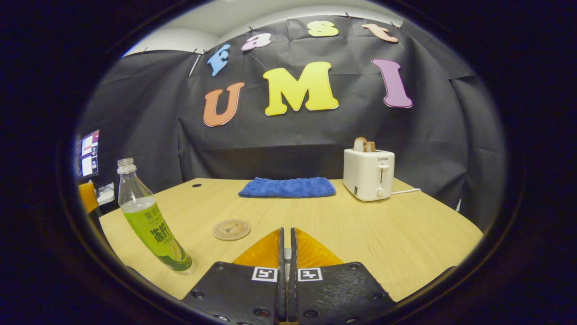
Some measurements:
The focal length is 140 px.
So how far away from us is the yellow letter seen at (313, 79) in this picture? about 0.575 meters
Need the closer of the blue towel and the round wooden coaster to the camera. the round wooden coaster
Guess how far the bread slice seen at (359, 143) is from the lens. about 0.477 meters
